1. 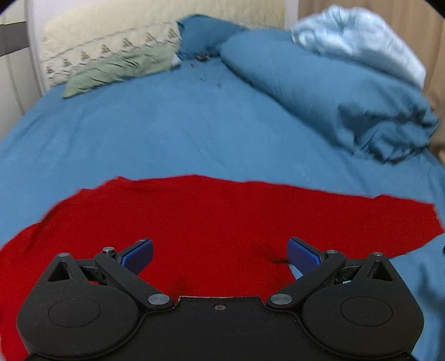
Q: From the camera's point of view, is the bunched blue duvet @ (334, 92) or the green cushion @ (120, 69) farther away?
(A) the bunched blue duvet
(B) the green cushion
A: (B)
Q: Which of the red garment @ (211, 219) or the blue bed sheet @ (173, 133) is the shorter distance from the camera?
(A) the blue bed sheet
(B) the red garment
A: (B)
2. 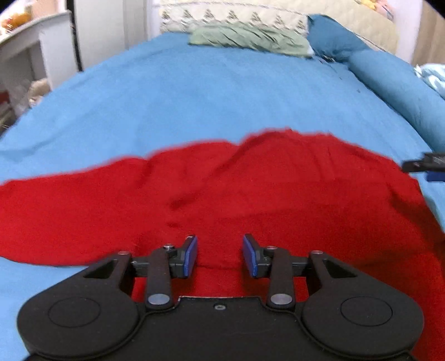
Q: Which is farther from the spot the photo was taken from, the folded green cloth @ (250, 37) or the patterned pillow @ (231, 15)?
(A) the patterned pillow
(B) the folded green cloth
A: (A)
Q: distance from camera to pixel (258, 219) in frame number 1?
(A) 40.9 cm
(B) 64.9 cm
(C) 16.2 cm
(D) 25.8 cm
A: (D)
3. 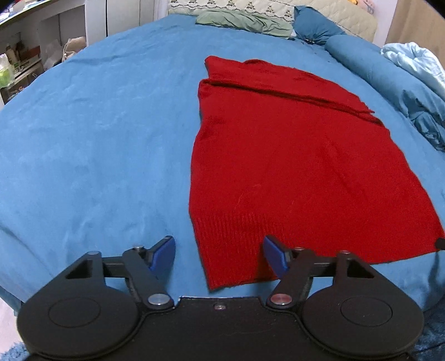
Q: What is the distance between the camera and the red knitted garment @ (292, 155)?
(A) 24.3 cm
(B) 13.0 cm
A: (A)
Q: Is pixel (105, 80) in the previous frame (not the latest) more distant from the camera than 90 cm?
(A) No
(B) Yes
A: (A)
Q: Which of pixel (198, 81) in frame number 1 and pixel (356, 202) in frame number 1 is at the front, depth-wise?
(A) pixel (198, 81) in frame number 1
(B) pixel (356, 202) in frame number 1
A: (B)
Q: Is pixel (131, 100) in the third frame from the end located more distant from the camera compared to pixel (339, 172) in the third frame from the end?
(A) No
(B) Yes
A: (B)
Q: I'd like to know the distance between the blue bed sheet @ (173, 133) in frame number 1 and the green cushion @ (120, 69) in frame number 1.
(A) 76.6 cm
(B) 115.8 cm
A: (A)
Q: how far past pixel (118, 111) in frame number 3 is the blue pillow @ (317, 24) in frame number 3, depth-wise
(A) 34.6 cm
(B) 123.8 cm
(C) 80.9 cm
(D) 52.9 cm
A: (C)
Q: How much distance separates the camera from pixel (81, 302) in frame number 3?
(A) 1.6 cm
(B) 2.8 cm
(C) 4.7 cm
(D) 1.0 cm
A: (C)
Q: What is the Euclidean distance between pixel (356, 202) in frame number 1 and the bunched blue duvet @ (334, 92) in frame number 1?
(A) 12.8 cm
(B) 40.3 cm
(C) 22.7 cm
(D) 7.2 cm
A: (C)
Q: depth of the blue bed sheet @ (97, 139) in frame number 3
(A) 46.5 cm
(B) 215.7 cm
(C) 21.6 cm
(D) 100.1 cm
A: (C)
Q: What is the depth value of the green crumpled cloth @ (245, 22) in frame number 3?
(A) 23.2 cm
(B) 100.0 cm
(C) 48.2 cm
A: (B)
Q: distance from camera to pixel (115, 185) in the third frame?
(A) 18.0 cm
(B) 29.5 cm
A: (A)
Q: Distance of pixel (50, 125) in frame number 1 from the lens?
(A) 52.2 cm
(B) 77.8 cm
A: (A)
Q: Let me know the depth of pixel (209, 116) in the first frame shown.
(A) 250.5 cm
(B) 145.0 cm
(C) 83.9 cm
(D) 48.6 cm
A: (D)
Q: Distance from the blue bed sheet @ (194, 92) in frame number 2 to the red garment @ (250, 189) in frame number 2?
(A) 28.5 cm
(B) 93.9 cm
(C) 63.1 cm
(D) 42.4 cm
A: (A)
